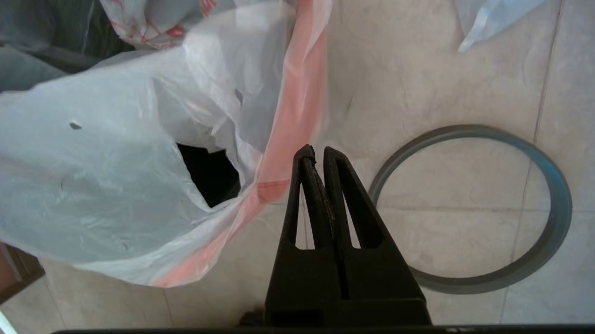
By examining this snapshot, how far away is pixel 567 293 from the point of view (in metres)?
0.422

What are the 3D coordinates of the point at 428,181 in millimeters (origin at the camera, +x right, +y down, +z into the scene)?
(179, 19, 410)

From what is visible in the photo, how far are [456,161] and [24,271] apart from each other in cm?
83.6

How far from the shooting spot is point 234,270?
0.532 m

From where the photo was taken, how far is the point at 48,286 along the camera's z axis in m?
0.665

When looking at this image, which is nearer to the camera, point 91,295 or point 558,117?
point 558,117

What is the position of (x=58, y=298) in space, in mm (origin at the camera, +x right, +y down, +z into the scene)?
(-544, 298, 671)

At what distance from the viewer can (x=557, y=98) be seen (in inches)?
13.56

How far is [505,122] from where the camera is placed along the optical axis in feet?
1.197

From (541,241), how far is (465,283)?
11.7 centimetres

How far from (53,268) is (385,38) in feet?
2.594

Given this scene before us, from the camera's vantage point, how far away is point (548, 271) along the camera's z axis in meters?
0.417

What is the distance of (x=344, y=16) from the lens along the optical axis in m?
0.361

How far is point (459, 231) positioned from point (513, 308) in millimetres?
157

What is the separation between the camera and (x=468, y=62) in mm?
351

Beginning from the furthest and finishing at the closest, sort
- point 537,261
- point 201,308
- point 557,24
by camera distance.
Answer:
1. point 201,308
2. point 537,261
3. point 557,24

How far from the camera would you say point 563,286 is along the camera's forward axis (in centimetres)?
42.0

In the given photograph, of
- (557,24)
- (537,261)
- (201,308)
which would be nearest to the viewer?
(557,24)

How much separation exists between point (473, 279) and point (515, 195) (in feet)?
0.470

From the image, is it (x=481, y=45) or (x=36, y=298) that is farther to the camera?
(x=36, y=298)

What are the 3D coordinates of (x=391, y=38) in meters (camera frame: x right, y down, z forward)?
(0.111, -0.155, 0.358)

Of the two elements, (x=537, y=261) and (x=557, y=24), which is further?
(x=537, y=261)

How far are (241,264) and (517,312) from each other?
44.1 centimetres
